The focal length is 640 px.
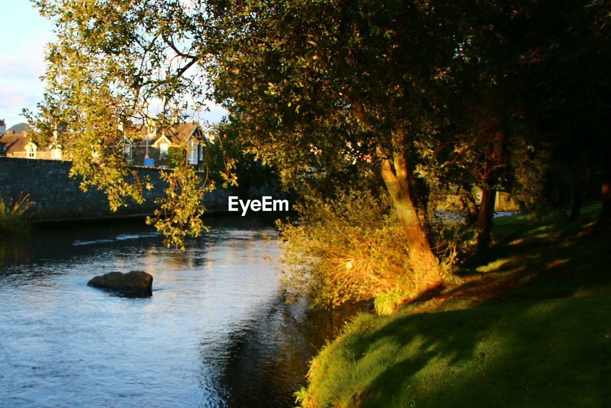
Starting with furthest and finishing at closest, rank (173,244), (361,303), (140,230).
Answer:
(140,230)
(173,244)
(361,303)

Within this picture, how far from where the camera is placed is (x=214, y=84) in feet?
48.3

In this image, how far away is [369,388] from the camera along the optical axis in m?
10.9

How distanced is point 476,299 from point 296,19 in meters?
8.24

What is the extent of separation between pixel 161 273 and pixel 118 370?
13261 mm

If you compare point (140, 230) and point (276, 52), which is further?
point (140, 230)

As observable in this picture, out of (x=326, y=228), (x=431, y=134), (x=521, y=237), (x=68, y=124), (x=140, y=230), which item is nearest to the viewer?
(x=68, y=124)

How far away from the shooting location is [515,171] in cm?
2462

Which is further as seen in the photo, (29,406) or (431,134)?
(431,134)

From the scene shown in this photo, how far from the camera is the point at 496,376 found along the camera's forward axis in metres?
9.90

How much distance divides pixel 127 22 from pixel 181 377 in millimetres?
8422

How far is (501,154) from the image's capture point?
22.0 metres

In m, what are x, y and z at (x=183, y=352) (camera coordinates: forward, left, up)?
(17.64, 3.37, -4.08)

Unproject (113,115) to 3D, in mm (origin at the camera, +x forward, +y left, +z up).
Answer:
(13312, 3982, 1840)

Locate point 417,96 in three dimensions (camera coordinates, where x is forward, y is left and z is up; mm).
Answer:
(15312, -2687, 2561)

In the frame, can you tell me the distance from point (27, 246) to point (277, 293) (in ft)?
59.1

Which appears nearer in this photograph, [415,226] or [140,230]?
[415,226]

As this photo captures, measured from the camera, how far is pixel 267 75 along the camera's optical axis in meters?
14.1

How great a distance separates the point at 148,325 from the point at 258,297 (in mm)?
5458

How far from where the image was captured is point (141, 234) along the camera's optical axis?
45781mm

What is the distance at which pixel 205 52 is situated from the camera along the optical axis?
1403cm

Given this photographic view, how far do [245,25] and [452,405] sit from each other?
9.46 meters

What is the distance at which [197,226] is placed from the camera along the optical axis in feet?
44.1
